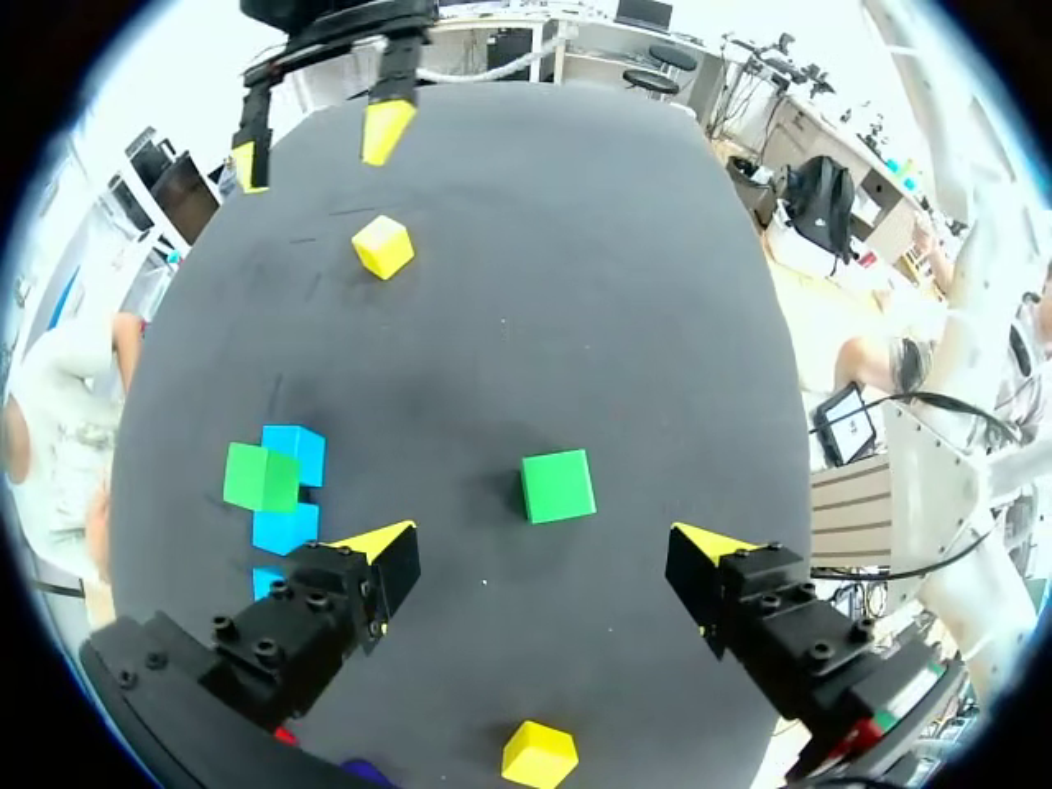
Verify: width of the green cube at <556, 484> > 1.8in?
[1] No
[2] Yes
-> 1
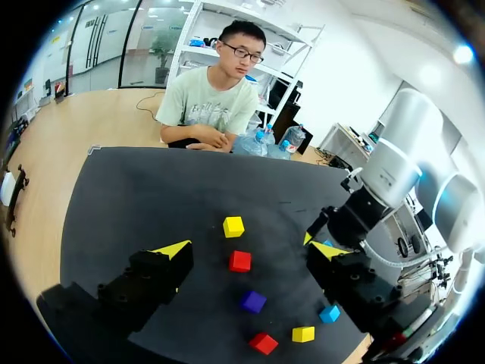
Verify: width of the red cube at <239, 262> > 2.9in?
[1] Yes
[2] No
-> 2
